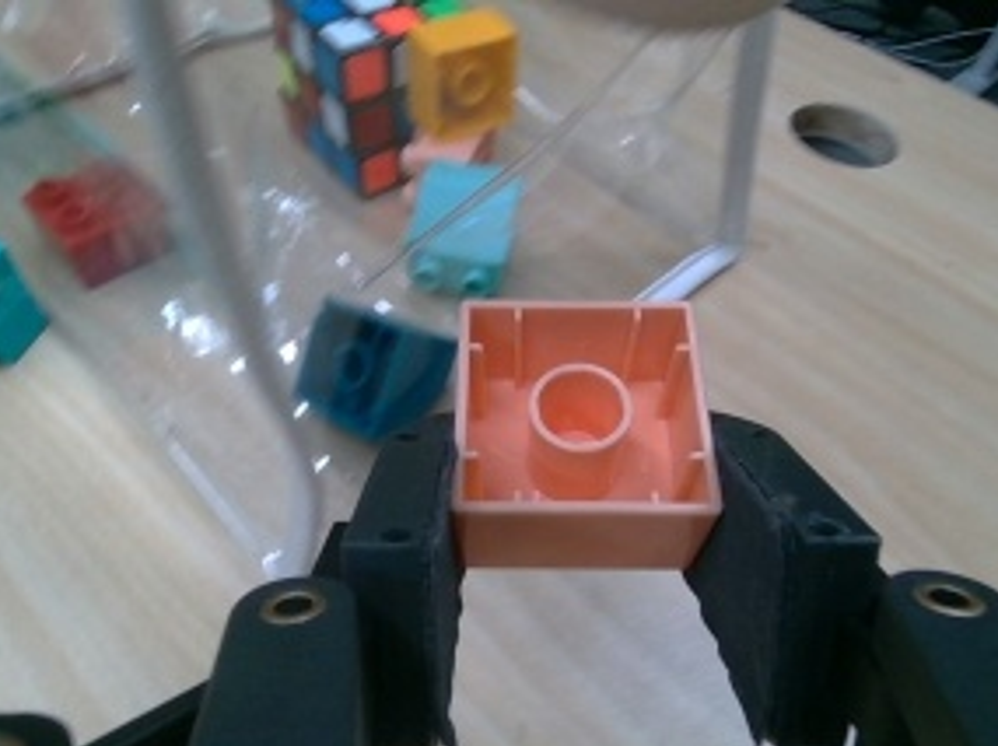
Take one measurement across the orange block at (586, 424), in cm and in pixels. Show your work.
Real span ≈ 3.6 cm
Edges: (586, 306), (586, 565)
Span in pixels = 565 - 306 = 259 px
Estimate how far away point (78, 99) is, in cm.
30.8
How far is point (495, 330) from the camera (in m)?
0.109
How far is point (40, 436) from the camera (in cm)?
21.5
